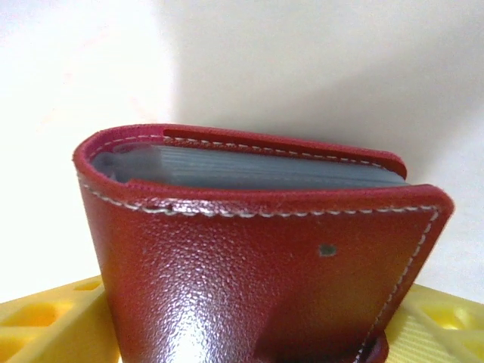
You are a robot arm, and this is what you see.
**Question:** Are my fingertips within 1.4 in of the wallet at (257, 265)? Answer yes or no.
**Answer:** no

